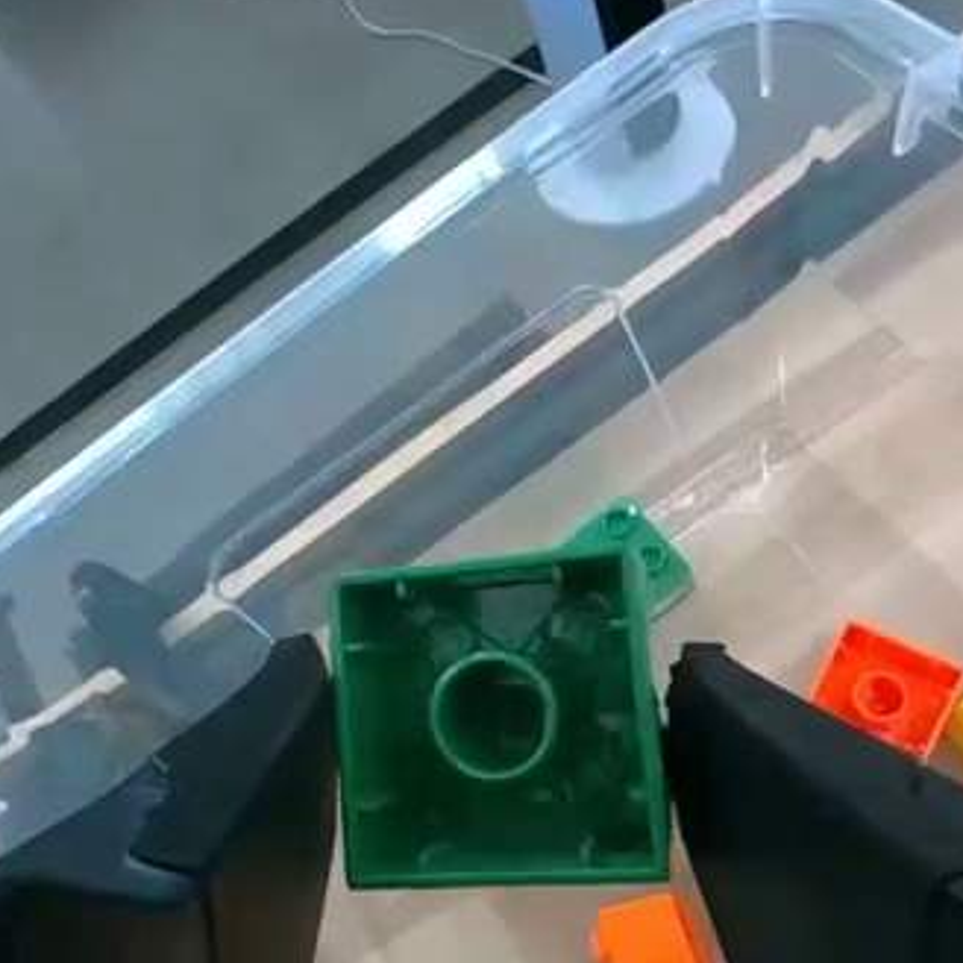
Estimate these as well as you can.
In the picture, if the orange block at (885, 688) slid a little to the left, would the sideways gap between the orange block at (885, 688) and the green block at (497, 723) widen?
No.
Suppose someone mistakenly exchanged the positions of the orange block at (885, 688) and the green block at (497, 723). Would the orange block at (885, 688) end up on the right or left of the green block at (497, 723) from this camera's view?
Left.
